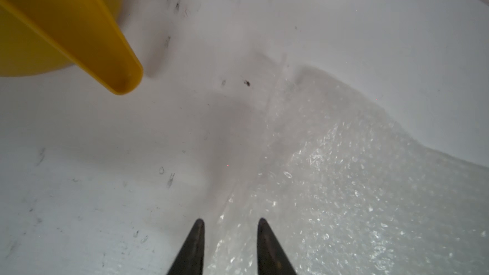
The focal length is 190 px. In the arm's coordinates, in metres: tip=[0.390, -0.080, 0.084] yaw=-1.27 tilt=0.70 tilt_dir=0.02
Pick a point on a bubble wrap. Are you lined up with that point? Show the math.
Bubble wrap: at (379, 212)
Where the gripper would land, going straight down: (212, 200)
Offset right in the picture ≈ 0.169 m
Offset up in the picture ≈ -0.017 m
Picture right, in the arm's axes = (cos(yaw), sin(yaw)) = (cos(-1.27), sin(-1.27)) = (0.296, -0.955)
Picture up, in the arm's axes = (-sin(yaw), cos(yaw)) = (0.955, 0.296)
Move = offset right · picture right + offset up · picture up = 0.169 · (0.296, -0.955) + (-0.017) · (0.955, 0.296) = (0.034, -0.166) m
Goal = tip + move = (0.390, -0.080) + (0.034, -0.166) = (0.424, -0.246) m
Distance to move = √(0.034² + (-0.166)²) = 0.169 m
Lined up (within 0.02 m)? 0.169 ≥ 0.02, so no
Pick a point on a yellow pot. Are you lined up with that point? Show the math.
Yellow pot: at (43, 6)
Where the gripper would land, going straight down: (212, 200)
Offset right in the picture ≈ -0.080 m
Offset up in the picture ≈ 0.087 m
Picture right, in the arm's axes = (cos(yaw), sin(yaw)) = (cos(-1.27), sin(-1.27)) = (0.296, -0.955)
Picture up, in the arm's axes = (-sin(yaw), cos(yaw)) = (0.955, 0.296)
Move = offset right · picture right + offset up · picture up = -0.080 · (0.296, -0.955) + 0.087 · (0.955, 0.296) = (0.059, 0.102) m
Goal = tip + move = (0.390, -0.080) + (0.059, 0.102) = (0.449, 0.022) m
Distance to move = √(0.059² + 0.102²) = 0.118 m
Lined up (within 0.02 m)? 0.118 ≥ 0.02, so no
